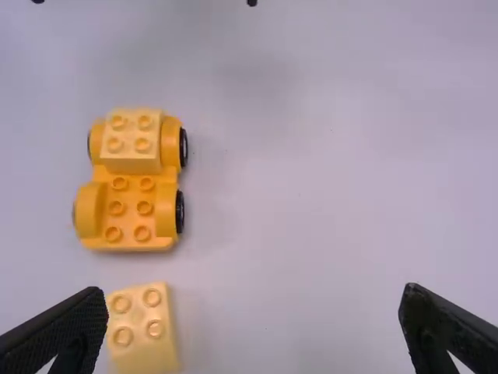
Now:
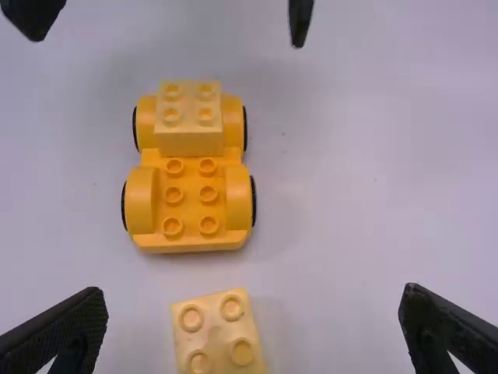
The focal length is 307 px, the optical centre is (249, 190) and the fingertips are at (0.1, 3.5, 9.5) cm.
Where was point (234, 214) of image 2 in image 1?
[161, 225]
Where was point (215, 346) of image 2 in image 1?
[135, 324]
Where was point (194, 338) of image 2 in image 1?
[121, 318]
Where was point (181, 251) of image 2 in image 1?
[121, 251]
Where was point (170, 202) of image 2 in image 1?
[112, 213]
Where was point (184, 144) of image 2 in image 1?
[125, 166]
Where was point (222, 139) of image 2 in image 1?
[159, 162]
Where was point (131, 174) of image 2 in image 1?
[80, 191]
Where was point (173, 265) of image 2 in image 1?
[116, 260]
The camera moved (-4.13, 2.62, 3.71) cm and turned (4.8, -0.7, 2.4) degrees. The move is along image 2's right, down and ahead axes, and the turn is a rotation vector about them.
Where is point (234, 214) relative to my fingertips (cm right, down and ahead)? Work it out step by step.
Match in image 1: (161, 225)
Lens distortion: small
Without the rotation = (161, 225) rotated by (-4.8, 0.7, -2.4) degrees = (166, 255)
Parallax in x = 166 - 234 = -68 px
Pixels from centre = 166 - 249 = -83 px
Depth = (focal length × move right - pixels from centre × move ahead) / parallax = (307 × (-4.13) - (-83) × 3.71) / (-68) = (-1267.91 - (-307.93)) / (-68) = -959.98 / (-68) = 14.1 cm
Right of the camera = (x - centre x) × depth / focal length = (234 - 249) × 14.1 / 307 = -0.7 cm
Down from the camera = (y - centre y) × depth / focal length = (214 - 190) × 14.1 / 307 = 1.1 cm
Offset = (right, down, depth) - fingertips = (-0.7, 1.1, 14.1) - (0.1, 3.5, 9.5) = (-0.8, -2.4, 4.6) cm
Would closing now pinch that exact spot? no
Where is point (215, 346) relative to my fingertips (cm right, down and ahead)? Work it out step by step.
Match in image 1: (135, 324)
Lens distortion: small
Without the rotation = (135, 324) rotated by (-4.8, 0.7, -2.4) degrees = (141, 360)
Parallax in x = 141 - 215 = -74 px
Pixels from centre = 141 - 249 = -108 px
Depth = (focal length × move right - pixels from centre × move ahead) / parallax = (307 × (-4.13) - (-108) × 3.71) / (-74) = (-1267.91 - (-400.68)) / (-74) = -867.23 / (-74) = 11.7 cm
Right of the camera = (x - centre x) × depth / focal length = (215 - 249) × 11.7 / 307 = -1.3 cm
Down from the camera = (y - centre y) × depth / focal length = (346 - 190) × 11.7 / 307 = 5.9 cm
Offset = (right, down, depth) - fingertips = (-1.3, 5.9, 11.7) - (0.1, 3.5, 9.5) = (-1.4, 2.4, 2.2) cm
Would closing now pinch that exact spot? no
